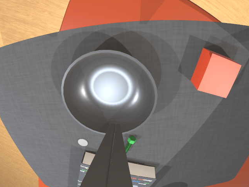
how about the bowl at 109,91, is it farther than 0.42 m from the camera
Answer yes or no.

No

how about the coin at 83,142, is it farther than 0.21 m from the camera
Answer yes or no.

Yes

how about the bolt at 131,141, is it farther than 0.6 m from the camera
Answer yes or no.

No

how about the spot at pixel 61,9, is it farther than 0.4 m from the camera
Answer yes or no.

Yes

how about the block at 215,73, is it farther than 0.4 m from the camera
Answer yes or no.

No

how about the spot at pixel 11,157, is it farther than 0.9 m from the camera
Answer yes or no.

Yes

